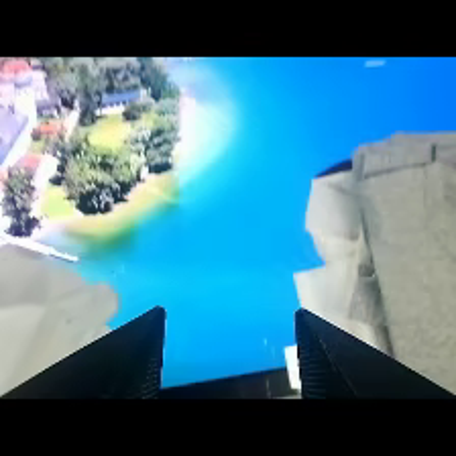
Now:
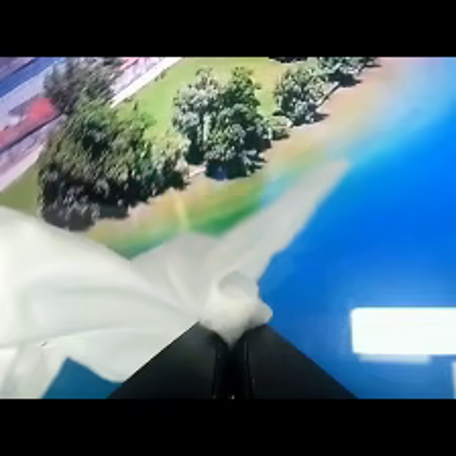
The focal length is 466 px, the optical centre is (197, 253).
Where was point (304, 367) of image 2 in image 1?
on the gripper
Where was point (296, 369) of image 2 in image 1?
on the gripper
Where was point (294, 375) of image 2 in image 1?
on the gripper
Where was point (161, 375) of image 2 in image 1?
on the gripper
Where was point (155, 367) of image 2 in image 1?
on the gripper
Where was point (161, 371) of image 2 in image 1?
on the gripper
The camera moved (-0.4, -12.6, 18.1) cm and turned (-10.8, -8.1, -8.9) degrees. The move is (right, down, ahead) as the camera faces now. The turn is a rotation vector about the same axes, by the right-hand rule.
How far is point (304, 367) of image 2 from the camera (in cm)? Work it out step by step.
Same point in image 1: it moves with the camera, so can't triangulate
Estimated depth ≈ 11.8 cm
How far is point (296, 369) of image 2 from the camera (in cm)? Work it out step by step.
Same point in image 1: it moves with the camera, so can't triangulate
Estimated depth ≈ 11.5 cm
